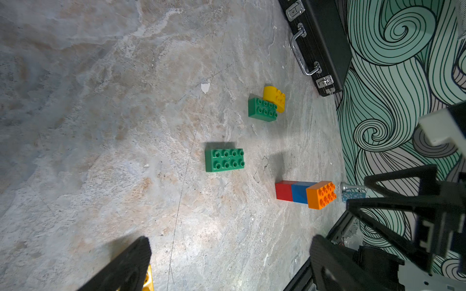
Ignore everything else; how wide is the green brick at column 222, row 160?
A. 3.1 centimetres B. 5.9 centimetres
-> A.
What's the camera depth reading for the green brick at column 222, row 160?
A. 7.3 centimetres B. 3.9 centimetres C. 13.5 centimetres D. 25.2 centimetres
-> D.
